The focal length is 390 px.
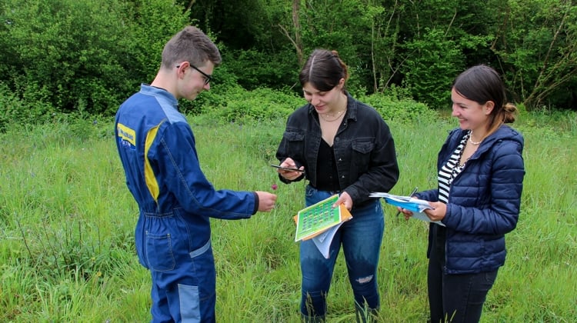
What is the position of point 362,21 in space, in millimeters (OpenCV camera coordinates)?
(2764, -5228, 14703)

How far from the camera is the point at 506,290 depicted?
292cm

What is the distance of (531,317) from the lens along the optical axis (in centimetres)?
261

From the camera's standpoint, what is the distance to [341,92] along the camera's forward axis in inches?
88.7

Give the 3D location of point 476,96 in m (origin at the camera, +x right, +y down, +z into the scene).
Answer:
(0.89, -0.31, 1.87)

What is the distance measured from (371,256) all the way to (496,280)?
4.32ft

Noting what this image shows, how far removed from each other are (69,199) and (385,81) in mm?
14440

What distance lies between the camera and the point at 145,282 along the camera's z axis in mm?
2846

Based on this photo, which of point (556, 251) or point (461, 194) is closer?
point (461, 194)

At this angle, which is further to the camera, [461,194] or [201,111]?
[201,111]

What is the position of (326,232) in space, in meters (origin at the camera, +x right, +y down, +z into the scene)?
(0.19, 0.36, 2.02)

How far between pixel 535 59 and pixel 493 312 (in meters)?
15.4

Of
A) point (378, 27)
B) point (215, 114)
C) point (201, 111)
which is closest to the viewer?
point (215, 114)

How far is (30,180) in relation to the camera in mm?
4074

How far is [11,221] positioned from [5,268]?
76 centimetres

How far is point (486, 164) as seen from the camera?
1827mm

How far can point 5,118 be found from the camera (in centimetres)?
857

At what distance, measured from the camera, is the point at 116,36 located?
11609mm

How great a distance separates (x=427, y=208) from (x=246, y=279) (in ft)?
5.11

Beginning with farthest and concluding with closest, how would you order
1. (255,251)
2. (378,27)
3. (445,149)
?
(378,27) > (255,251) > (445,149)

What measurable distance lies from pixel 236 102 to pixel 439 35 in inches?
388

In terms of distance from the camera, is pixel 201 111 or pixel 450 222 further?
pixel 201 111

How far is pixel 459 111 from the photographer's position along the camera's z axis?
1.93 meters
